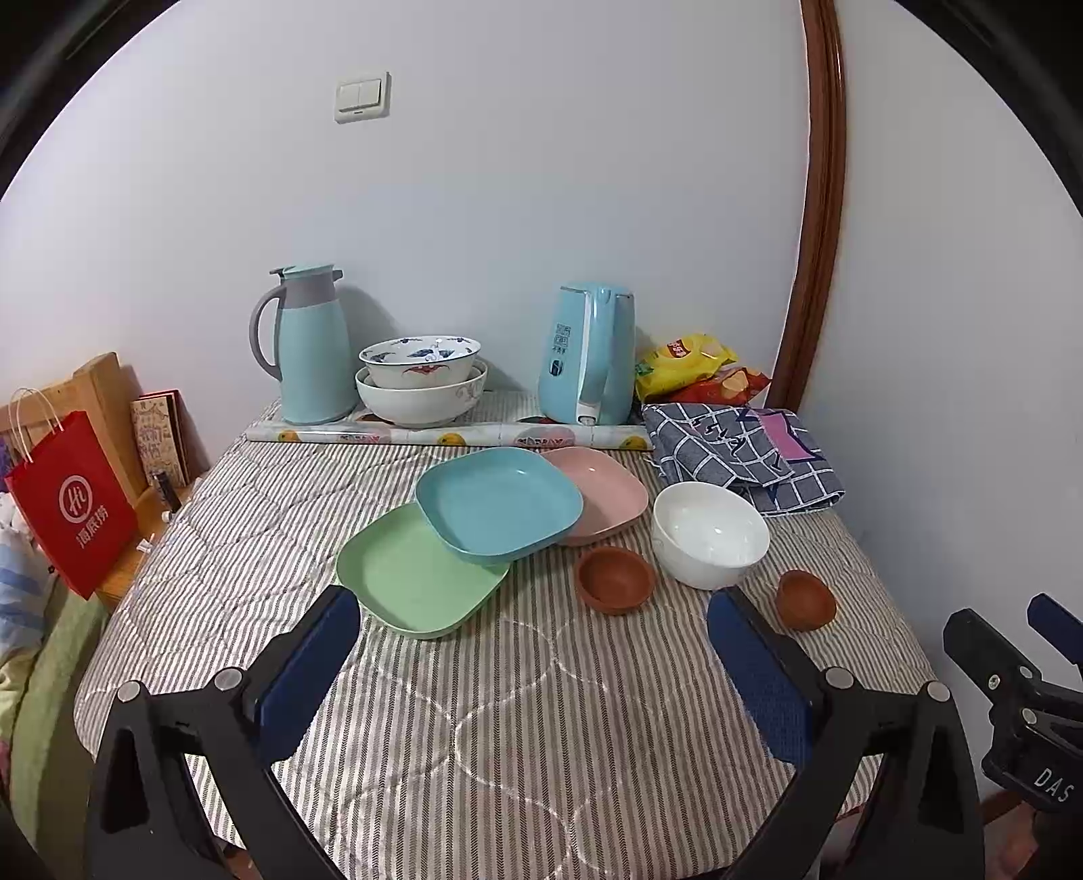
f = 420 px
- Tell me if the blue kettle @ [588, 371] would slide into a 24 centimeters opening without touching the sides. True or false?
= true
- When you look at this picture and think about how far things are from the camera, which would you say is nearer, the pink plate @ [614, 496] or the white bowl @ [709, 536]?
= white bowl
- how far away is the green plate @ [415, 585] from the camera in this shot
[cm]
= 35.5
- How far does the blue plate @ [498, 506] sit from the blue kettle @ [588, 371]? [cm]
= 20.7
